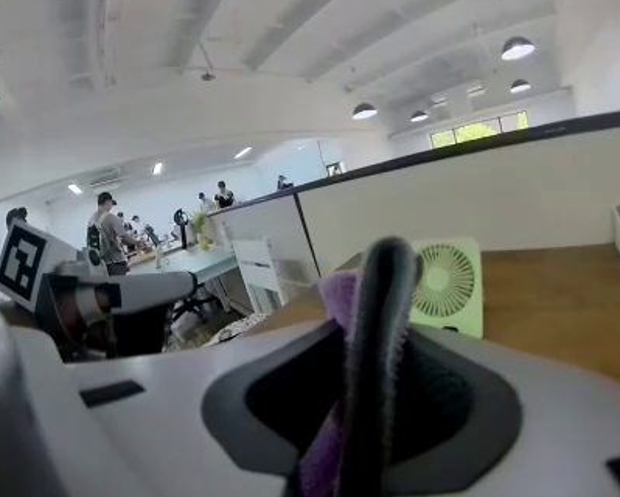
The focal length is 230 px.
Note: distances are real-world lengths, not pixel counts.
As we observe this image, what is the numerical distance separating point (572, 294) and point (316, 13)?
417.9 centimetres

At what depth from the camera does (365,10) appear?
2416mm

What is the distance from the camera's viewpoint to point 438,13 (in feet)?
7.282

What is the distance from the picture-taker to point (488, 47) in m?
2.666

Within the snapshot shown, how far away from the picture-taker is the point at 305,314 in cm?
55.6

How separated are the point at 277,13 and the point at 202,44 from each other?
3.999 ft

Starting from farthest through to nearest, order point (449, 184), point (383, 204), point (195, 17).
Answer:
1. point (195, 17)
2. point (383, 204)
3. point (449, 184)

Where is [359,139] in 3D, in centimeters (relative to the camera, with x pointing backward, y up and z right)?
(-535.3, 275.6, 117.6)

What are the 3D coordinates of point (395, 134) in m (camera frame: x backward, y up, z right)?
(-5.205, 2.924, 2.113)

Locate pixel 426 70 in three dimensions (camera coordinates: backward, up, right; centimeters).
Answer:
(-384.8, 402.2, 247.4)

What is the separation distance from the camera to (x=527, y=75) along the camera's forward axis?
2.710 metres

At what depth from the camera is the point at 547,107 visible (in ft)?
8.899

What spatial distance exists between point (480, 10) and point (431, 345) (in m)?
5.050

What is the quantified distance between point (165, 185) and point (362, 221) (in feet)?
16.910

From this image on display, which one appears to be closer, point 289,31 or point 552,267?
point 552,267

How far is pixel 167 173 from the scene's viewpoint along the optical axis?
15.069ft

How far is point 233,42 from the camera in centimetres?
290.3

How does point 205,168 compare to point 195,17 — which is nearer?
point 195,17

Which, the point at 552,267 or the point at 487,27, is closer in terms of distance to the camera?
the point at 552,267

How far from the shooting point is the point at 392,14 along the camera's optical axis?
246.4cm

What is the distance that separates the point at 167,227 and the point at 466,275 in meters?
5.477

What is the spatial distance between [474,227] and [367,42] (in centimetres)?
457.9

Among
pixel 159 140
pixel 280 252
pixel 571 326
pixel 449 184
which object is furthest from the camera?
pixel 159 140
